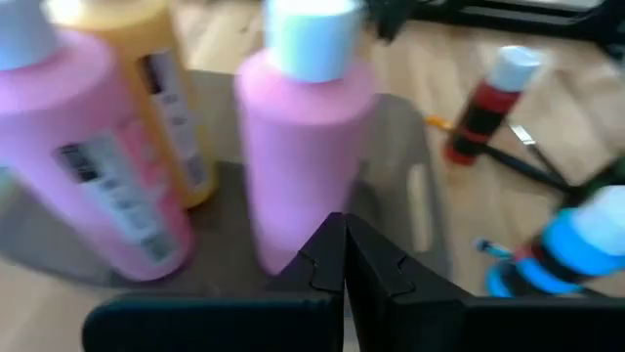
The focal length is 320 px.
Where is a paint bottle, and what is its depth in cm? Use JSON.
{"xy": [76, 153], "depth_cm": 10.9}
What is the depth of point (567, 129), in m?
0.328
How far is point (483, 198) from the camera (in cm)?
26.1
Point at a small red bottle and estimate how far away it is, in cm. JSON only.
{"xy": [498, 92], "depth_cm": 23.0}
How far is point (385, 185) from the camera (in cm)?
25.2
